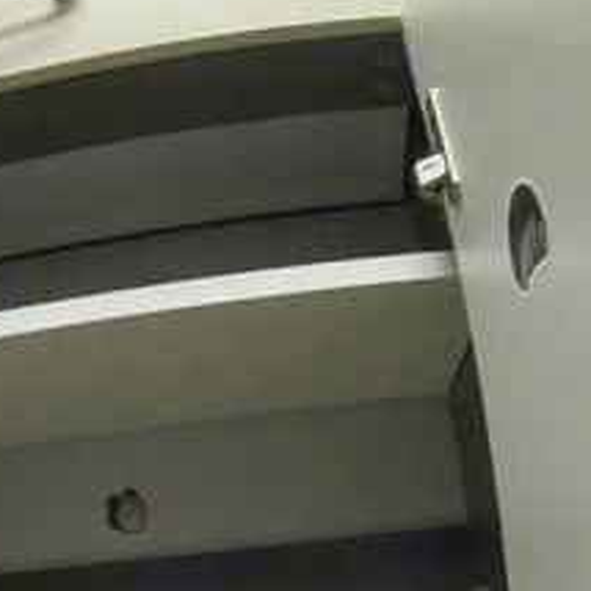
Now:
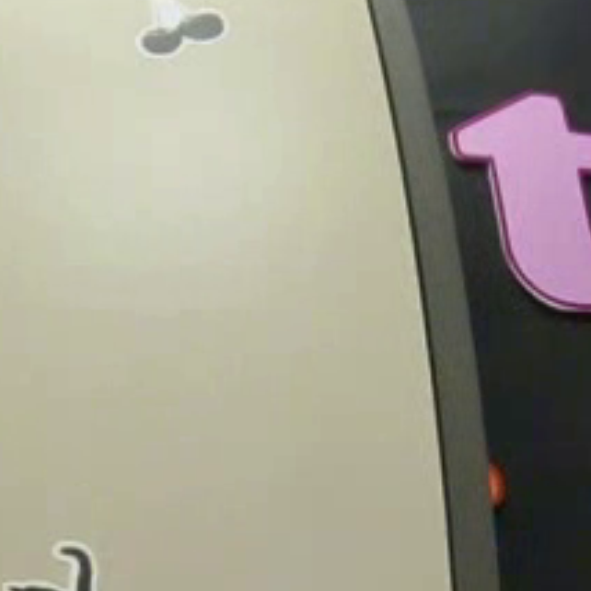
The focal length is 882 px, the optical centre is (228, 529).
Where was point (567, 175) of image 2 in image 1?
out of view
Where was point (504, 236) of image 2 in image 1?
hidden
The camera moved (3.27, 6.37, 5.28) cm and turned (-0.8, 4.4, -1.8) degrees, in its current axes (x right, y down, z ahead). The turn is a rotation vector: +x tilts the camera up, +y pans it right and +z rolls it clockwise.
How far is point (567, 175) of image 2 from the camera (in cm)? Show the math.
Match in image 1: out of view, so can't triangulate
Estimated depth ≈ 80.4 cm
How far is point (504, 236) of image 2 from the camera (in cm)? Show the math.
Match in image 1: hidden, so can't triangulate
Estimated depth ≈ 80.6 cm
